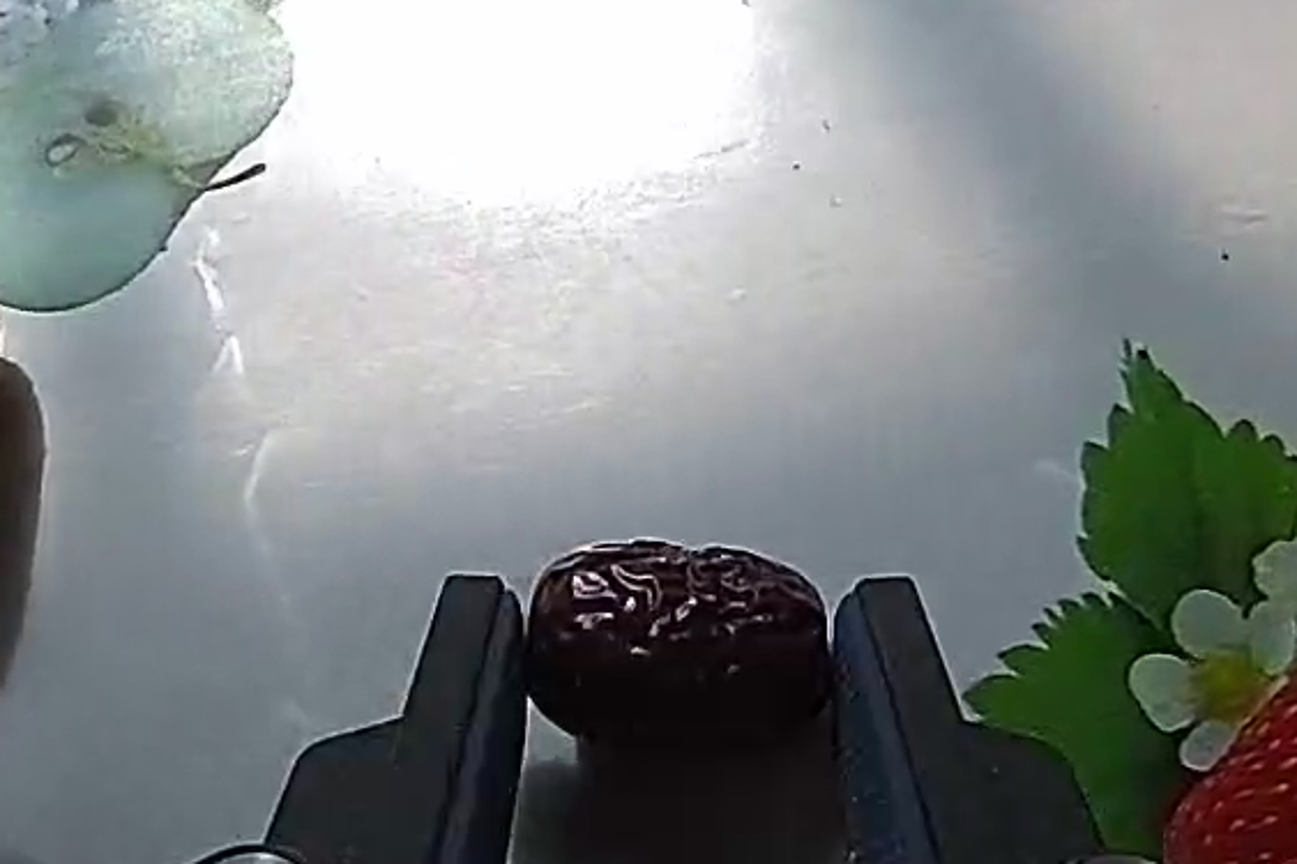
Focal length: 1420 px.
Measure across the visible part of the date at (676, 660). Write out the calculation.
Real size ≈ 1.9 cm
Edge pixels: (671, 757), (684, 546)
Apparent size = √((684 − 671)² + (757 − 546)²) = 211 px
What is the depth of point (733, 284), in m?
0.155
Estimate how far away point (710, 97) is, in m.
0.171
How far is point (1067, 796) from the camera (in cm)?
9.1
